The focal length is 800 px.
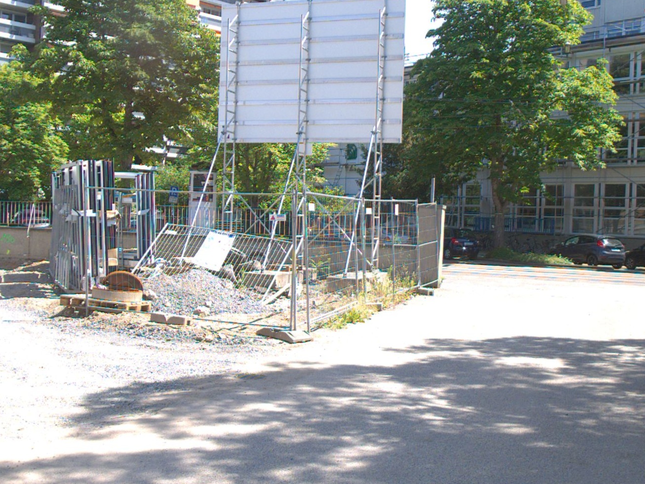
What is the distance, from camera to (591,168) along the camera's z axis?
39088mm

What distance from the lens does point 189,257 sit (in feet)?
71.8

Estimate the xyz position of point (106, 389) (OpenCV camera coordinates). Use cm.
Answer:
(-212, 138, 784)

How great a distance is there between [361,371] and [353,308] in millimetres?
4705

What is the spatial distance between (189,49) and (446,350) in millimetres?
17840

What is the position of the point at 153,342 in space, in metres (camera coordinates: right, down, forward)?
(-2.26, 1.28, 10.65)

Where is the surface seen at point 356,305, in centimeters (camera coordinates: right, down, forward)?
(60, 107, 1408)

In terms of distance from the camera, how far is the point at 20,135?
47.1 meters

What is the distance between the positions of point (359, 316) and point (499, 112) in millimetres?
24753

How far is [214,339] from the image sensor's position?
1074cm

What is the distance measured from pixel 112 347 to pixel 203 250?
8.40 m

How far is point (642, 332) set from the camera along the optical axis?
41.1 ft

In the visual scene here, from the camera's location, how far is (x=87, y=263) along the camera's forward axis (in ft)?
47.9

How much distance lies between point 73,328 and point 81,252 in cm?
357

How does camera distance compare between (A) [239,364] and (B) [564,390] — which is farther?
(A) [239,364]

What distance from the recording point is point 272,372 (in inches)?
345

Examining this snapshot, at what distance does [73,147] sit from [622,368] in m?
57.7

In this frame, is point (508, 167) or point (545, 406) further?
point (508, 167)

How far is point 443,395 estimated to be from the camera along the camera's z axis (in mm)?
7780

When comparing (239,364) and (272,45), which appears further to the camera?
(272,45)

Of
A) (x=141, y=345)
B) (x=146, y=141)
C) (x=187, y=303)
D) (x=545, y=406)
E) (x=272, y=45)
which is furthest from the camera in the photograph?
(x=146, y=141)

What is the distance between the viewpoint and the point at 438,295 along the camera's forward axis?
58.9ft

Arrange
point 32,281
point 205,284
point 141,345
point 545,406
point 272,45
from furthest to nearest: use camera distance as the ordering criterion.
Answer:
point 272,45 → point 32,281 → point 205,284 → point 141,345 → point 545,406
